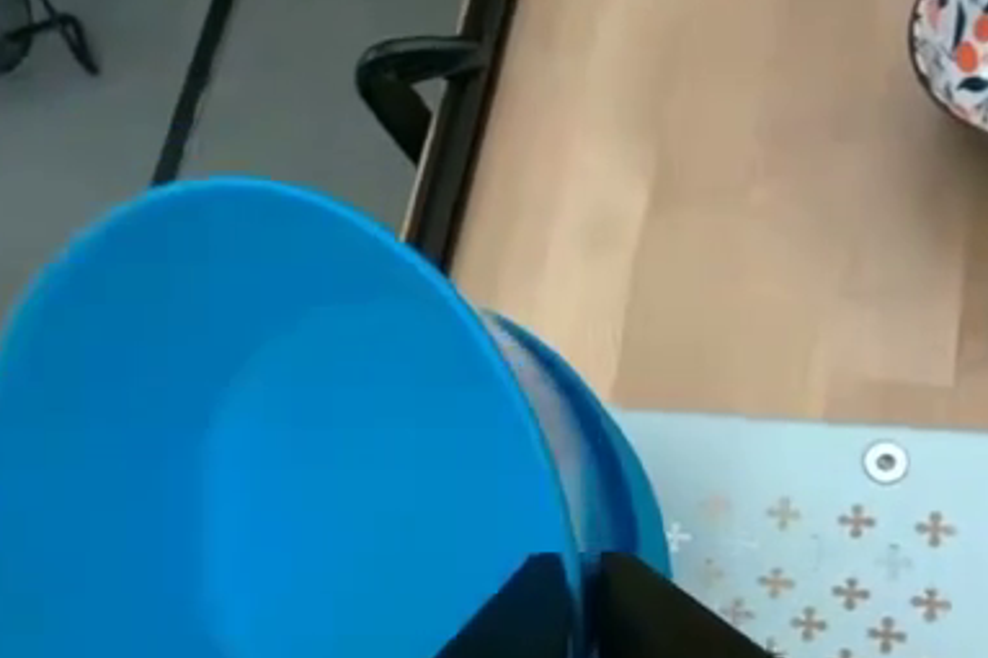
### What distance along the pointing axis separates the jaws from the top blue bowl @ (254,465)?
About 5.4 centimeters

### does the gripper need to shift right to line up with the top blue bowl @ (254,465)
No

